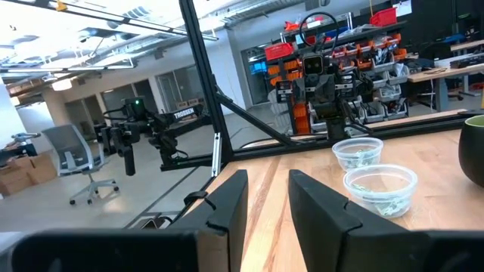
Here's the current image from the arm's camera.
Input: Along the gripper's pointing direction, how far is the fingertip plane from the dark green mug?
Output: 24.6 cm
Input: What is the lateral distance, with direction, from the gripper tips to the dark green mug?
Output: 33.5 cm right
